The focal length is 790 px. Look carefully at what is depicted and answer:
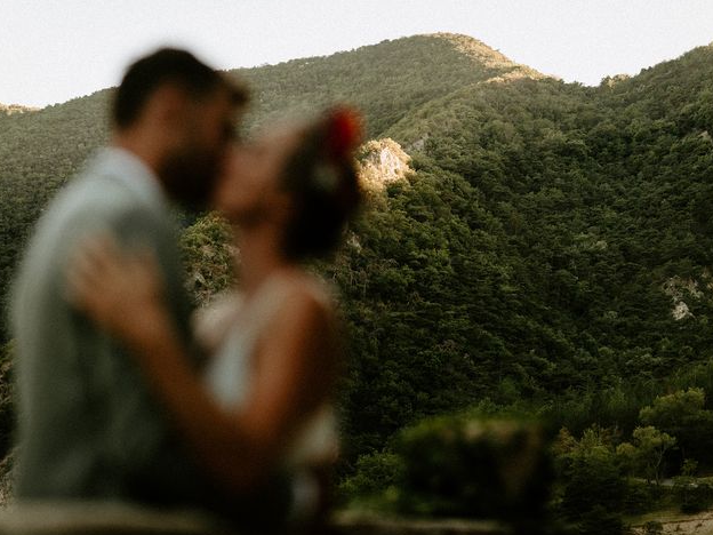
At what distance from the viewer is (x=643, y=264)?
73446mm

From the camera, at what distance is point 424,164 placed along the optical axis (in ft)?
247

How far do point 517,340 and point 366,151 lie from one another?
65.5 ft

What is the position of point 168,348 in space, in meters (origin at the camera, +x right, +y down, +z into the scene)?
(-0.39, 0.17, 1.65)

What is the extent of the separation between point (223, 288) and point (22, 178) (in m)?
32.8

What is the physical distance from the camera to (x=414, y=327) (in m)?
60.7

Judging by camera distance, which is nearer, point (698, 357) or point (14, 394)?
point (14, 394)

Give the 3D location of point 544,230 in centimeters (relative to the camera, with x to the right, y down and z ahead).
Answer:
(1844, -364, 7754)

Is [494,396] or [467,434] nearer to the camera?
[467,434]

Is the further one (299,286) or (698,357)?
(698,357)

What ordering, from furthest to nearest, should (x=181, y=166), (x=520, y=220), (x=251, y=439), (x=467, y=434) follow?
(x=520, y=220) → (x=467, y=434) → (x=181, y=166) → (x=251, y=439)

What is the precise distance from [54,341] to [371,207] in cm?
6378

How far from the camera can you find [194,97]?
2.01 m

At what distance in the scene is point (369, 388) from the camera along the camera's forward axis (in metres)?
53.9

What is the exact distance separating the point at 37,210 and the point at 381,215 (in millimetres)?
28552

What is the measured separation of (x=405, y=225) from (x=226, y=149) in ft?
216

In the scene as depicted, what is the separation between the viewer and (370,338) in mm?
57511

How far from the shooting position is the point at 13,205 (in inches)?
2714

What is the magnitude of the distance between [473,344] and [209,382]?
61.1 metres

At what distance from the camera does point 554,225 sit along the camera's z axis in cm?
7853

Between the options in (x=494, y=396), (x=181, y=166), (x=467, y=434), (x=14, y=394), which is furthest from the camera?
(x=494, y=396)

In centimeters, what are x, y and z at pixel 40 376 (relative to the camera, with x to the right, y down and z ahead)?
(-71, 24, 178)

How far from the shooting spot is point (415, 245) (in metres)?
67.5
